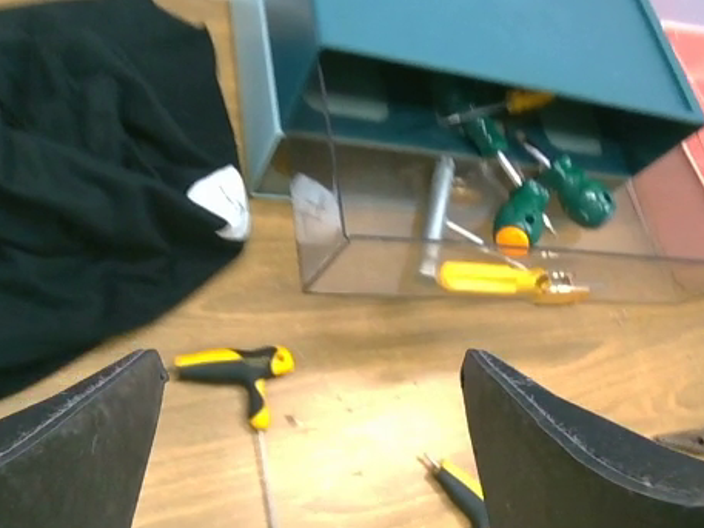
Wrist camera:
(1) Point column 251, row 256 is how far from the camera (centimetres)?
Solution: Around 45.0 centimetres.
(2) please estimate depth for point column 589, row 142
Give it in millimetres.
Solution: Point column 589, row 142 sits about 540 millimetres away.
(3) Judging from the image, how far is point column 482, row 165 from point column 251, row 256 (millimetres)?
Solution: They're about 188 millimetres apart.
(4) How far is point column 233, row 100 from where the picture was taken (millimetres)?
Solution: Point column 233, row 100 sits about 507 millimetres away.
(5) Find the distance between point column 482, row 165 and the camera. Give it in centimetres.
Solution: Estimated at 46.5 centimetres.
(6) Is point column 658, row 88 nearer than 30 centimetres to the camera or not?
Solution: Nope
